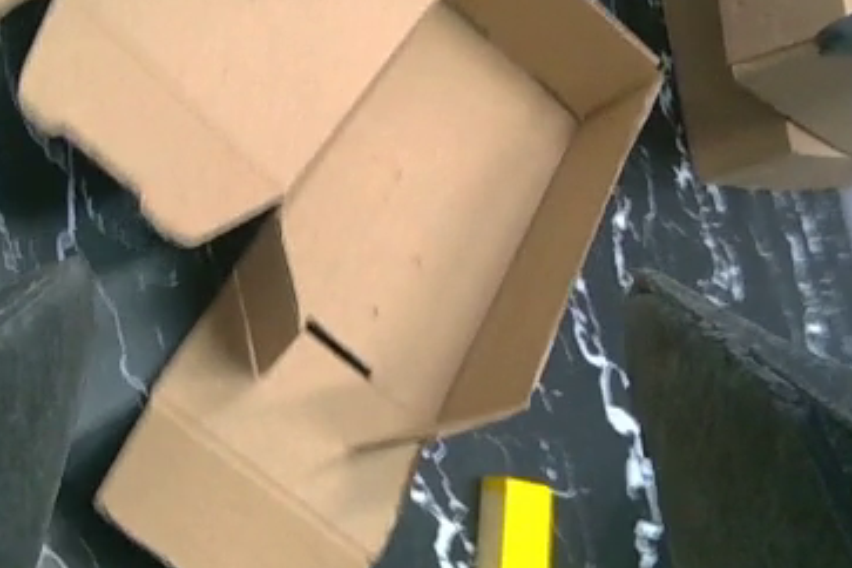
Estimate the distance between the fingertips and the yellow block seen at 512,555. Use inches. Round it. 10in
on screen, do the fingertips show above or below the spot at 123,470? above
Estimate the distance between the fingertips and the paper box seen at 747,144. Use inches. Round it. 18in
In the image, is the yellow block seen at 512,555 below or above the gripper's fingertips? below
